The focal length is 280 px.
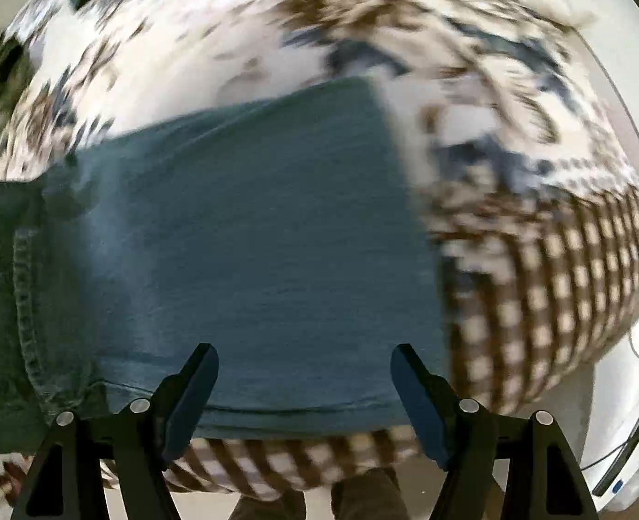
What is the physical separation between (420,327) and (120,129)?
0.391m

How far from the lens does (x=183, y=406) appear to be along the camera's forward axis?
0.074 m

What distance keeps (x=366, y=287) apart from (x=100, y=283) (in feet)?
0.847

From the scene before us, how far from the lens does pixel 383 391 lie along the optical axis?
0.188 m

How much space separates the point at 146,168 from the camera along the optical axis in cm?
23.3

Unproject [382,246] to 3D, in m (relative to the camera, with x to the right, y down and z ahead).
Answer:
(0.048, -0.010, 0.208)

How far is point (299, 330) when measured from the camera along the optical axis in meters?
0.201

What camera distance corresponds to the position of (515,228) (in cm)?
22.4

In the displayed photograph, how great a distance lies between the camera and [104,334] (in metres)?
0.217

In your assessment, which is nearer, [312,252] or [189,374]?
[189,374]

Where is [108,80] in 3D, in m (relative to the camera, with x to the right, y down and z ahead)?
(-0.319, -0.288, 0.276)

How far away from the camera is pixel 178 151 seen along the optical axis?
231mm

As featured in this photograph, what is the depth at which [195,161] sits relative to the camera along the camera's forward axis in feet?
0.747

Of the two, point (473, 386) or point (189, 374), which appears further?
point (473, 386)

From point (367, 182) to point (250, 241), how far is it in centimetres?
10.3

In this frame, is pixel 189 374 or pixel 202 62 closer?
pixel 189 374

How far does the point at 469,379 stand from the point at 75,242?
1.414ft

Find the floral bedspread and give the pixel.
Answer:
[467,74]
